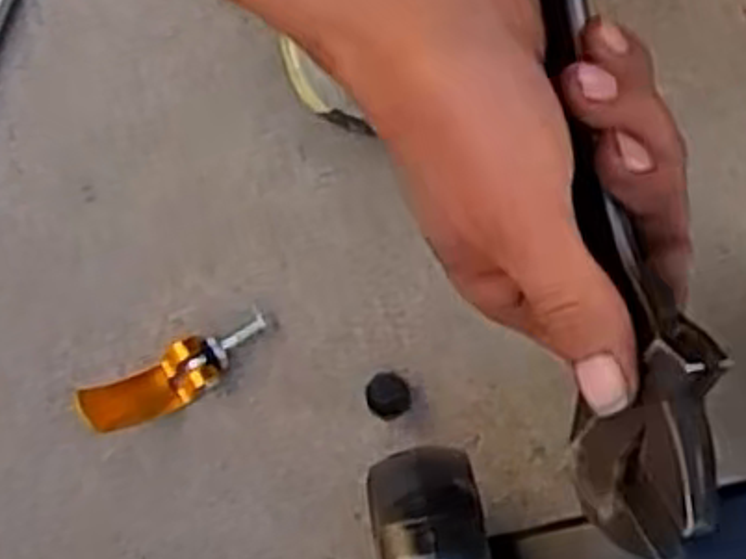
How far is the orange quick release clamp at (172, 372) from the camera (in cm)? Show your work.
Opposite edges: (83, 417), (271, 324)
True size ≈ 8.6 cm
Apparent size = √((271 - 83)² + (417 - 324)²) = 210 px
Focal length ≈ 1180 px
Depth = focal length · true size / apparent size = 1180 · 8.6 / 210 = 48.3 cm
